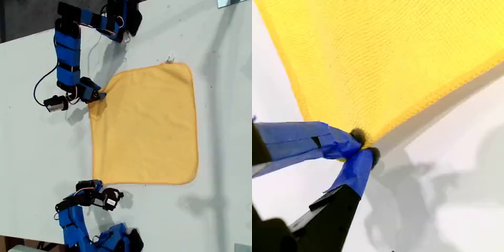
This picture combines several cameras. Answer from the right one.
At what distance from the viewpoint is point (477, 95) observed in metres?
0.146

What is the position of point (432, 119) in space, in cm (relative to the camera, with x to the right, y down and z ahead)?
(3.7, -0.4, 16.0)

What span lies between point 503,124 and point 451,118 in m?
0.031

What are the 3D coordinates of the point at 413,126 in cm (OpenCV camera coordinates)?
(2.5, 0.0, 16.7)

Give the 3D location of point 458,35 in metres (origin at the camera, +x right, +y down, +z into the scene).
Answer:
(0.045, -0.051, 0.133)

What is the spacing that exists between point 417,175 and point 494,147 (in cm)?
5.5

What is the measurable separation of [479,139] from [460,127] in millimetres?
13

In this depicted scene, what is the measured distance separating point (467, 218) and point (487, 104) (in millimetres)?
77

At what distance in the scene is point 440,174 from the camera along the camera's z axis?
16.2 centimetres

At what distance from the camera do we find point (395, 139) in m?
0.173

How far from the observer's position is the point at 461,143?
0.153 metres

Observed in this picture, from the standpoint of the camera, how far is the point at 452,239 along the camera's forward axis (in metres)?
0.164

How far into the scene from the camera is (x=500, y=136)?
0.142m

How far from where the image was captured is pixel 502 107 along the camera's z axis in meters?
0.141

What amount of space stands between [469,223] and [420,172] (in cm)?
4.6

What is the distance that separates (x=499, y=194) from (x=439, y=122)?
0.058 meters

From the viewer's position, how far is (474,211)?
0.511 ft

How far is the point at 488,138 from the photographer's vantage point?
0.145m
